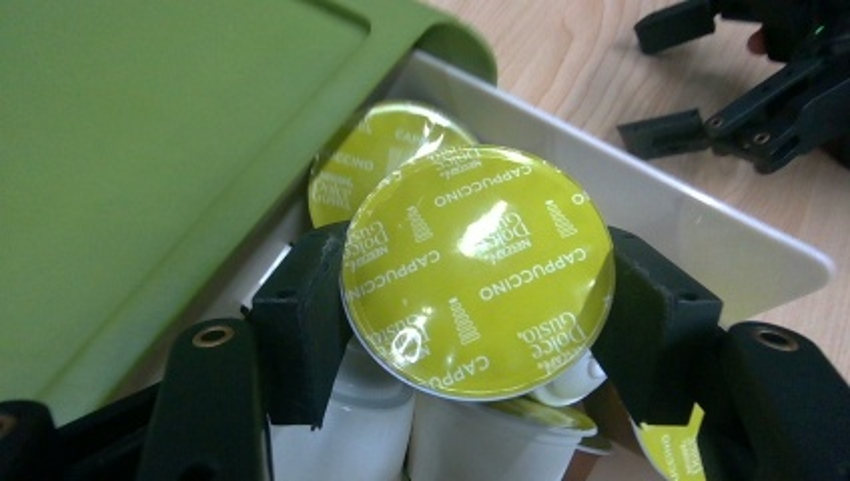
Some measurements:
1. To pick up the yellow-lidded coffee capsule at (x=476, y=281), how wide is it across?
about 1.9 in
